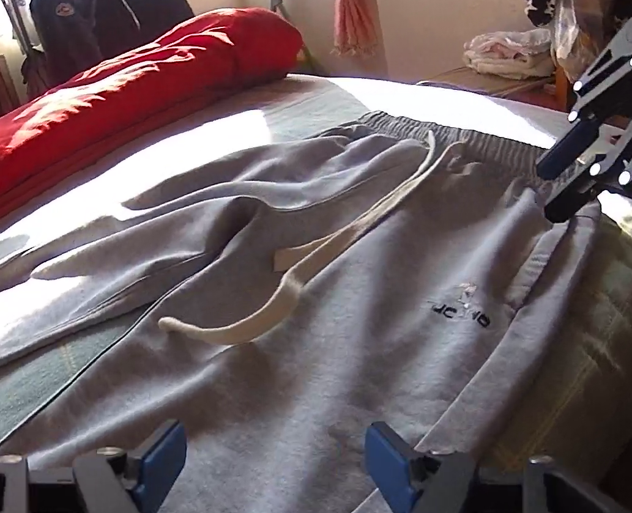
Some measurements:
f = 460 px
Input: From the camera's viewpoint, is the cream drawstring @ (282, 301) closer in than the clothes rack @ (111, 13)?
Output: yes
Input: The spot at (183, 375) and the spot at (397, 58): which is further from the camera?
Output: the spot at (397, 58)
Input: How far off is the clothes rack @ (111, 13) from the cream drawstring @ (282, 301) (cm)? Say it as you would aloud.
Output: one hundred sixty-nine centimetres
Input: Could you check which is nearer to the camera, the spot at (459, 16) or the spot at (580, 492)?
Output: the spot at (580, 492)
